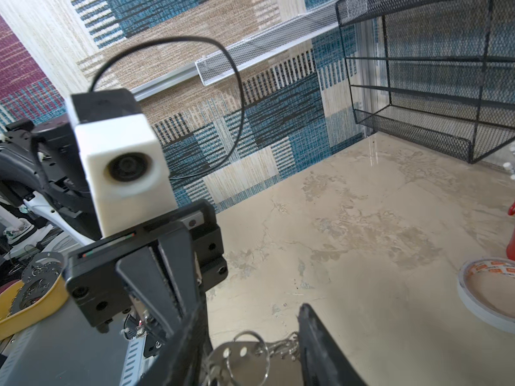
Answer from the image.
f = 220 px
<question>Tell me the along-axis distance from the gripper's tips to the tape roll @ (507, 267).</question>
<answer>16.4 cm</answer>
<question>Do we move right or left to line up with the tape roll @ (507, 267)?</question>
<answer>right</answer>
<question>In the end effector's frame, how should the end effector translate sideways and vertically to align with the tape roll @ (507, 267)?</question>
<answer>right: 36.6 cm; down: 14.3 cm</answer>
